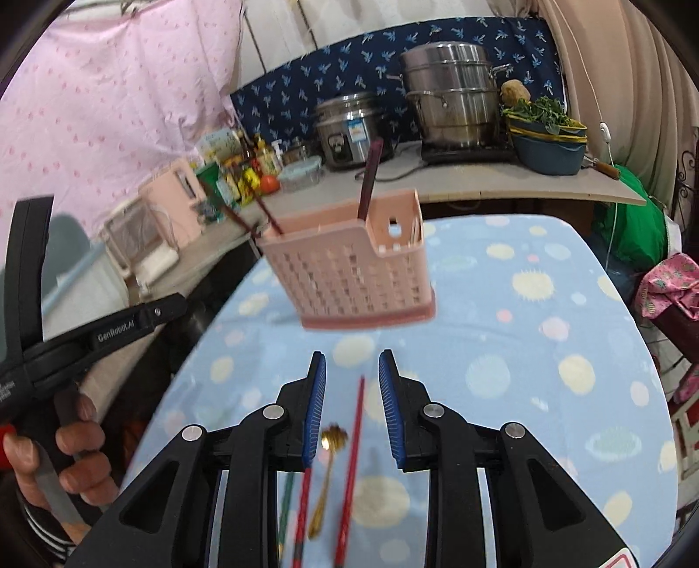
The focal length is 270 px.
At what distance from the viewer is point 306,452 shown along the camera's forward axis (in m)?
0.07

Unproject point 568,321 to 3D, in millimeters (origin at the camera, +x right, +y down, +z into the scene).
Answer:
(258, 33, 244)

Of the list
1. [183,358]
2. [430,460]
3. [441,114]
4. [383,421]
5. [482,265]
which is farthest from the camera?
[183,358]

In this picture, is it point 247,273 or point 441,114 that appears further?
point 247,273

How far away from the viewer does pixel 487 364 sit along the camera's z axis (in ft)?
0.81

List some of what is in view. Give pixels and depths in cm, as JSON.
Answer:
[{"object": "gold spoon", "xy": [328, 472], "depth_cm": 21.5}]

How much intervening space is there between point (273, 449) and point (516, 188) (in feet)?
2.06

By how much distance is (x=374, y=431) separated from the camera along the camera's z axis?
236 mm

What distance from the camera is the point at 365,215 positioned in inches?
9.93

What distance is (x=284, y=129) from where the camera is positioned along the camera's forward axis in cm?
108.1

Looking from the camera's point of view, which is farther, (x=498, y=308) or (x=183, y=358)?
(x=183, y=358)

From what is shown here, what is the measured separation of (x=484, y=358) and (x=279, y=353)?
0.26m

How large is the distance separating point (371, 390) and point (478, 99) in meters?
0.73

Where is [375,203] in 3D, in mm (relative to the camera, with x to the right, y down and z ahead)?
(27, -103, 298)

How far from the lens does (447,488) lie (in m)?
0.05

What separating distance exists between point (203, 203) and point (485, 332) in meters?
0.87

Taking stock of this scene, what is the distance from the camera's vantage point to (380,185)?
26.03 inches

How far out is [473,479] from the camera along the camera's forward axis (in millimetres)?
49
